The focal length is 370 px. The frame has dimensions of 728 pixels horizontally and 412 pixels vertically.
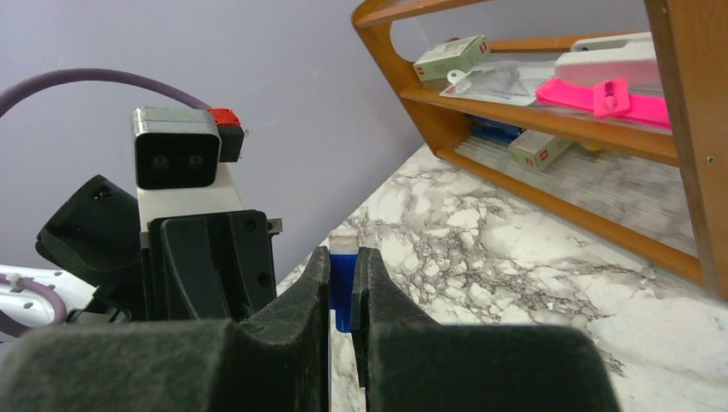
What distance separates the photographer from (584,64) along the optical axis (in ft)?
1.118

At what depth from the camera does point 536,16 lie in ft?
1.773

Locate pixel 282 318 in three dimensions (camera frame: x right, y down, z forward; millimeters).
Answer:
(-18, 23, 79)

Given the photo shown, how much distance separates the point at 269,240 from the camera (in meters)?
0.214

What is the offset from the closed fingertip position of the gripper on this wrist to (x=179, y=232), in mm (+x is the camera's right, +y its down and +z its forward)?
(-89, -6, 40)

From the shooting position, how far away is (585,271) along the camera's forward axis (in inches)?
15.41

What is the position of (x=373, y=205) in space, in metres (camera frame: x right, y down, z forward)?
(0.014, -0.006, 0.750)

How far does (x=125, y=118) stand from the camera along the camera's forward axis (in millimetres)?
603

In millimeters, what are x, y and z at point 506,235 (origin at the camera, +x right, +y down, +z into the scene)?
(184, 36, 492)

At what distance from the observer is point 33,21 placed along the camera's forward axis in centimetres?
52.8

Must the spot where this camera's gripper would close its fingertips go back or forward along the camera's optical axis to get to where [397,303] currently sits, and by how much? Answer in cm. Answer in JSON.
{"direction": "back", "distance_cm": 6.1}

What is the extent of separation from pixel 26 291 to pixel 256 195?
44.2cm

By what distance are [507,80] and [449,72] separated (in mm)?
118

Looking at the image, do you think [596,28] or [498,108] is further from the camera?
[596,28]

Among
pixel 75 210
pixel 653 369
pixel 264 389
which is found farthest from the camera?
pixel 653 369

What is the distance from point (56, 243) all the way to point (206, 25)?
0.507m

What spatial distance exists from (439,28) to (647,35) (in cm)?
47.7

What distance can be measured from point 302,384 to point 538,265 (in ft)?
1.411

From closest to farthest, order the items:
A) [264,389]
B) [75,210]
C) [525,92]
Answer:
[264,389] < [75,210] < [525,92]

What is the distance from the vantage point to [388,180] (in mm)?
789

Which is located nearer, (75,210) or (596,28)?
(75,210)

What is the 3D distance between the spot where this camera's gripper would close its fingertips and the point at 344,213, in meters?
0.672

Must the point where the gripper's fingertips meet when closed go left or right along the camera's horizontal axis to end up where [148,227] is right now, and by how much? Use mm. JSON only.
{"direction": "left", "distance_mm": 107}

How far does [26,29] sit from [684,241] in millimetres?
859

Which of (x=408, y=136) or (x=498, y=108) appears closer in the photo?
(x=498, y=108)

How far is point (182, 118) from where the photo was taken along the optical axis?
0.197 meters

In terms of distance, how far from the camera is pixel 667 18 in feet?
0.596
